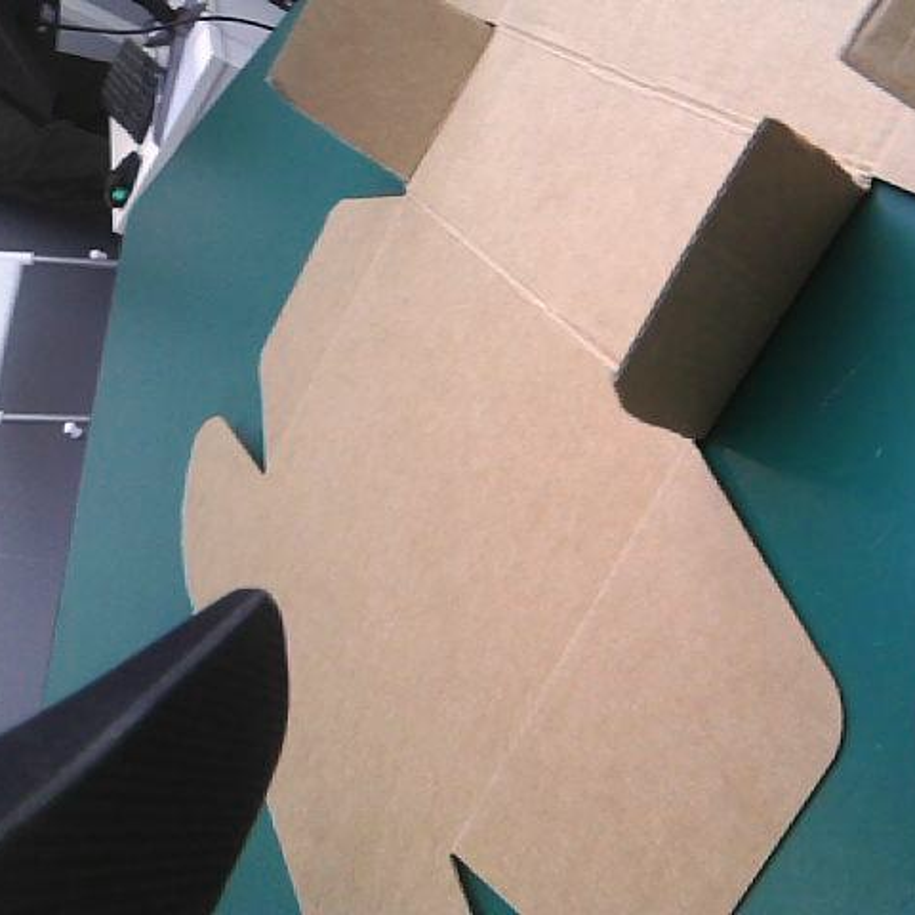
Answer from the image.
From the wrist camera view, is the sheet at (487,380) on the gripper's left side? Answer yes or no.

Yes.

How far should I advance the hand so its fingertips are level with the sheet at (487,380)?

297 mm.

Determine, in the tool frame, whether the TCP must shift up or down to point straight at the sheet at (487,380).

Down.

